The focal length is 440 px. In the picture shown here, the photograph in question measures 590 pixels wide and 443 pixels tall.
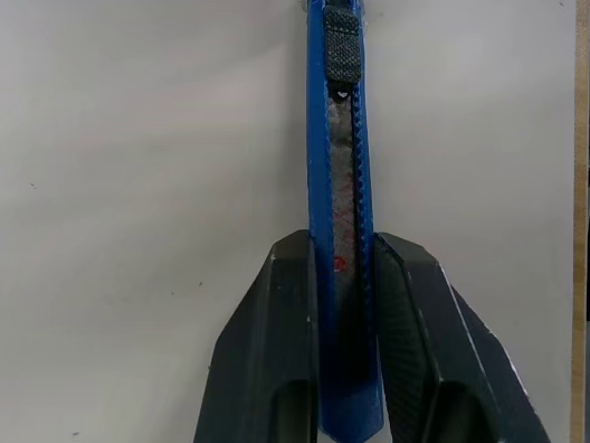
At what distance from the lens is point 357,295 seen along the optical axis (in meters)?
0.091

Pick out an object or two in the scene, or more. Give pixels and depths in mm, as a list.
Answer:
- blue cutter [340, 173]: 99 mm

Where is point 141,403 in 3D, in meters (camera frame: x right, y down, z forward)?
(-0.031, 0.037, 0.089)

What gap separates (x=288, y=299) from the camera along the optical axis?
0.225 ft

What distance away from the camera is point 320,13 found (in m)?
0.110

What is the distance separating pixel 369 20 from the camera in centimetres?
12.2

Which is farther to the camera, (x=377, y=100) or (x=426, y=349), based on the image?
(x=377, y=100)

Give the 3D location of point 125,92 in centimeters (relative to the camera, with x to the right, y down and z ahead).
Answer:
(-4.1, -3.2, 10.8)

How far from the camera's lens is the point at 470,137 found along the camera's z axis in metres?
0.115

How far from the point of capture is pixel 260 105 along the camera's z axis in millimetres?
107

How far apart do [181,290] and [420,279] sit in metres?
0.051

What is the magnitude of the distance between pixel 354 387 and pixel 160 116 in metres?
0.076

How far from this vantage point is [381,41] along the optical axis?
0.394ft

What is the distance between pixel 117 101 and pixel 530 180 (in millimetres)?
107

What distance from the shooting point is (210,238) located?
3.86 inches

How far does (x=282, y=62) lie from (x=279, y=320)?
0.072 meters

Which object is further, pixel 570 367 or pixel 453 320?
pixel 570 367
